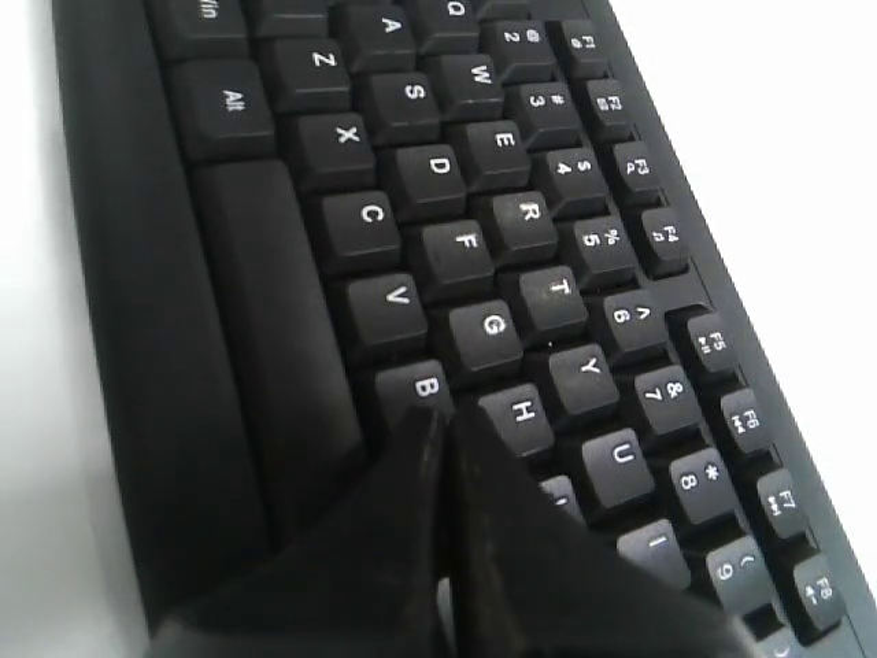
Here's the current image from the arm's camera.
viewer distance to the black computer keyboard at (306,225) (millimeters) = 136
